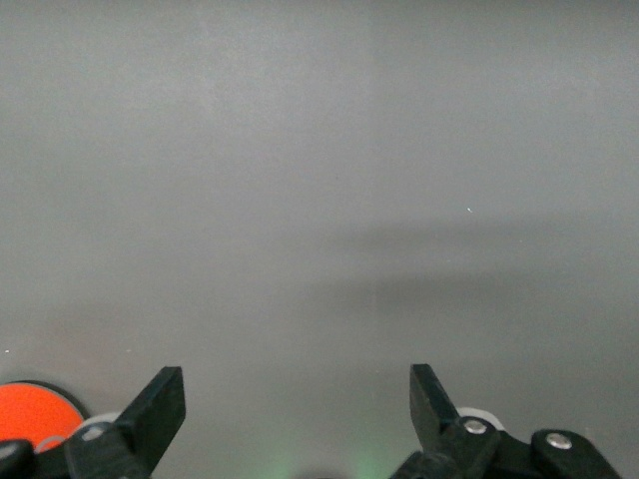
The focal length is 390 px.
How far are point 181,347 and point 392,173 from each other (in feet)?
1.33

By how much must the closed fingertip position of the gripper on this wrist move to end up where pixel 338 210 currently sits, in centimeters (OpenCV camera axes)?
(3.3, -10.9, 37.1)

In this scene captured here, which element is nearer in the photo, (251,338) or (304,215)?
(304,215)

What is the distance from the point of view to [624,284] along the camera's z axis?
57.3 cm

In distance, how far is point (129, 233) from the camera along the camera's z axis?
538 millimetres

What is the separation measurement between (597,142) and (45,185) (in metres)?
0.75

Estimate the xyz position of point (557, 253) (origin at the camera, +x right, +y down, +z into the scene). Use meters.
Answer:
(0.342, 0.015, 0.559)

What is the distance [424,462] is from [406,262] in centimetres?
48.4

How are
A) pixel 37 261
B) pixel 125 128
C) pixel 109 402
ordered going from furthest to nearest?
1. pixel 109 402
2. pixel 37 261
3. pixel 125 128

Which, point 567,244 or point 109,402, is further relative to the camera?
point 109,402

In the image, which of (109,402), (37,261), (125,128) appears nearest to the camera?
(125,128)

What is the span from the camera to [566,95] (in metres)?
0.50

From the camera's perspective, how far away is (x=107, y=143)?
19.94 inches

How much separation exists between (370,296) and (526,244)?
236 mm

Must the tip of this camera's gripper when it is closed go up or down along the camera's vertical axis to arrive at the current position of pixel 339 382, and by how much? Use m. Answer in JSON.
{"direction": "down", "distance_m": 0.156}

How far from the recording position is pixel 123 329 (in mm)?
575

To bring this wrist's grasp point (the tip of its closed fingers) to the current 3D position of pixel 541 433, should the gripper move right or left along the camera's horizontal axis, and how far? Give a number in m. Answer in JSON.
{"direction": "right", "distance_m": 0.069}

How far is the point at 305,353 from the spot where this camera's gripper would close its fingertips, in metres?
0.44

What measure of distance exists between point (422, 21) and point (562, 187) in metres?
0.29

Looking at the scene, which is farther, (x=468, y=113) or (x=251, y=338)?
(x=251, y=338)

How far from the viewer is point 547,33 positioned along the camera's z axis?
483 mm

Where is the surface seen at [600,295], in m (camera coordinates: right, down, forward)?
(0.418, 0.078, 0.577)

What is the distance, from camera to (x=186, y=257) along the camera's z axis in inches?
21.61

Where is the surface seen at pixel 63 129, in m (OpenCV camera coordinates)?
(-0.339, -0.150, 0.501)

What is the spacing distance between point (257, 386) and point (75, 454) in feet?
1.77

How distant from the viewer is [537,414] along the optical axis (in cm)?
62.9

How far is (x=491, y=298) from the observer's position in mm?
575
